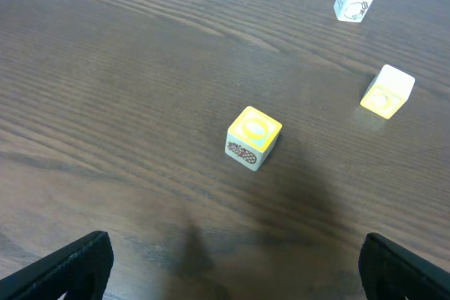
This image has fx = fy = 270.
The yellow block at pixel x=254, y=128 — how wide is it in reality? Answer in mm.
The span of the yellow block at pixel x=254, y=128 from edge to edge is 30 millimetres.
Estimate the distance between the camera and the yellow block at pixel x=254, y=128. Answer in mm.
Relative to the camera, the yellow block at pixel x=254, y=128 sits at a depth of 192 millimetres.
